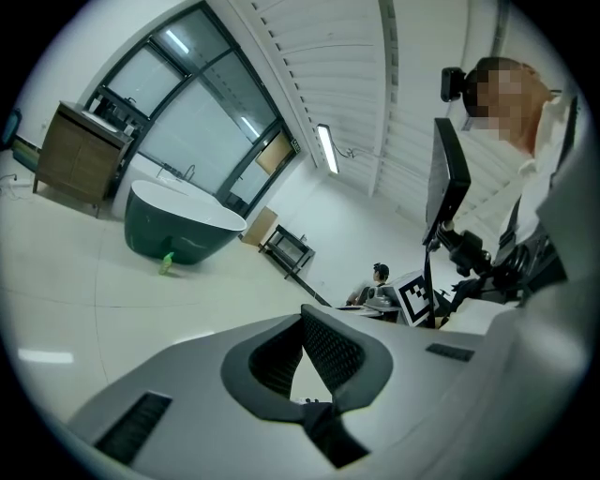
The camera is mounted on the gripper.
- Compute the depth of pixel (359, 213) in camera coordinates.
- about 10.0 feet
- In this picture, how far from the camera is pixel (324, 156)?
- about 10.3 feet
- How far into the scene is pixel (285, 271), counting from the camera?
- about 10.9 feet
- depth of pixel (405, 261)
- about 8.3 feet
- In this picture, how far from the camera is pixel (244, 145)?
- about 7.1 feet
